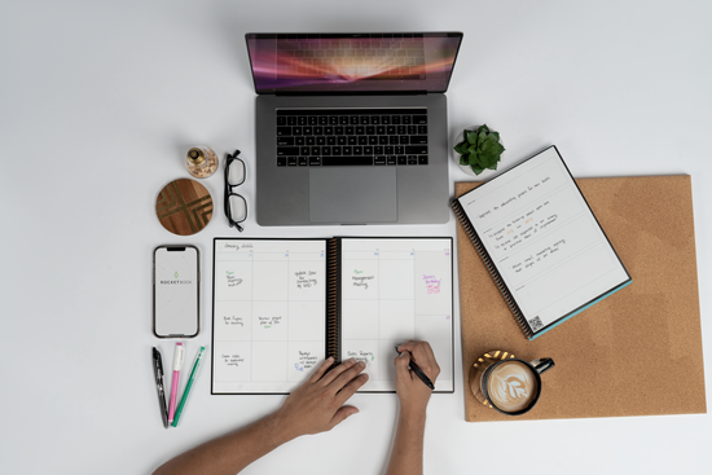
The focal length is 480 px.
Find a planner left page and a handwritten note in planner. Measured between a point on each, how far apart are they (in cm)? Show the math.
Planner left page: at (267, 313), depth ≈ 86.2 cm
Handwritten note in planner: at (544, 238), depth ≈ 86.1 cm
Gap across the image ≈ 51.8 cm
Depth gap = 86.2 - 86.1 = 0.1 cm
Total distance = √(gap across the image² + depth gap²) = √(51.8² + 0.1²) = 51.8 cm
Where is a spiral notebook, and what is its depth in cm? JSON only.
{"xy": [328, 309], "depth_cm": 86.2}
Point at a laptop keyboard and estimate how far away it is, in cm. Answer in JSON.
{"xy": [351, 137], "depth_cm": 85.5}
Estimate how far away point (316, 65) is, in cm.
80.6
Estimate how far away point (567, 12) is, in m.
0.886
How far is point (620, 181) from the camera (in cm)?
87.1
